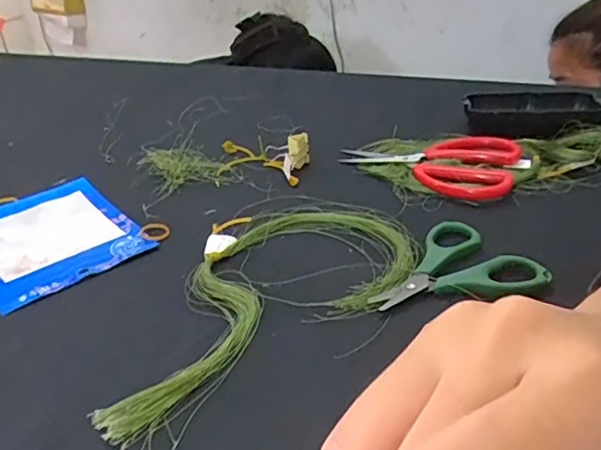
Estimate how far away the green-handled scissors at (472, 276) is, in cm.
32.2
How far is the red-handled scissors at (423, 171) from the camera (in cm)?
43.9
